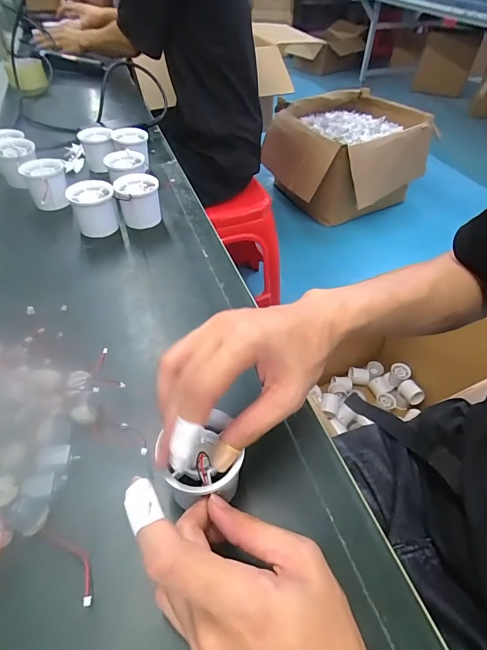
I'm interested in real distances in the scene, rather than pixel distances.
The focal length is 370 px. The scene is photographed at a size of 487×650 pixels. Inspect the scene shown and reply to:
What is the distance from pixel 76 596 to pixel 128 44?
1.07m

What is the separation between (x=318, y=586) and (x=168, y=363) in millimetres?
144

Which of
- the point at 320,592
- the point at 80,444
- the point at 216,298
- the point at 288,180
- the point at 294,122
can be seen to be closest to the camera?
the point at 320,592

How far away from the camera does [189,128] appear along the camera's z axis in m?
0.93

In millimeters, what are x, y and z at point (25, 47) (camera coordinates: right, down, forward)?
(-694, -885, 1154)

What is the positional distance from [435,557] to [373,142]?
1560 millimetres

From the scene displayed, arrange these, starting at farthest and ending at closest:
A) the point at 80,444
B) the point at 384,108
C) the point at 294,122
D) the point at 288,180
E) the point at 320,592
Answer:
the point at 384,108 → the point at 294,122 → the point at 288,180 → the point at 80,444 → the point at 320,592

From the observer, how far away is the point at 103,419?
0.972 feet

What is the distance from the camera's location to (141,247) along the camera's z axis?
0.48 metres

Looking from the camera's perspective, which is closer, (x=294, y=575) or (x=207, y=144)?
(x=294, y=575)

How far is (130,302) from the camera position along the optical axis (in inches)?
15.37

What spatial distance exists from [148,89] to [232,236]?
47.4 cm

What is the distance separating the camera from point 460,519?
36.4 centimetres

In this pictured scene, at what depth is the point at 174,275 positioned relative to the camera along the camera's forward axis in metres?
0.43

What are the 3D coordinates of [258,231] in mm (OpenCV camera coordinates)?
(45, -287, 1109)

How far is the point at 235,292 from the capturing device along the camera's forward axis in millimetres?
413

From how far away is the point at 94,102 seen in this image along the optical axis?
0.91 metres

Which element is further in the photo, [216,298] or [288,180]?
[288,180]

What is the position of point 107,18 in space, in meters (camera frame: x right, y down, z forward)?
(-0.425, -0.956, 1.127)

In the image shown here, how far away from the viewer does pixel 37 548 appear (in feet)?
0.78

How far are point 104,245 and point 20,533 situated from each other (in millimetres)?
332

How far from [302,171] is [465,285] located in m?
1.44

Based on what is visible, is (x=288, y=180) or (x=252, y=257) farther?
(x=288, y=180)
